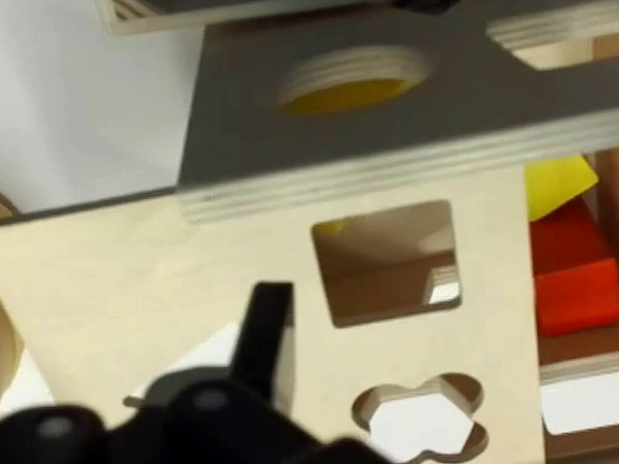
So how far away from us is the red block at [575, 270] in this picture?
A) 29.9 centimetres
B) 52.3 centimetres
A

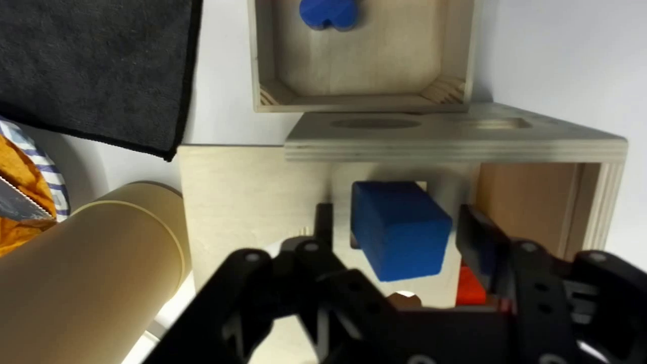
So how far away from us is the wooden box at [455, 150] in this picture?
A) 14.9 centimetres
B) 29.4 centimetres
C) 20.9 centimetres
A

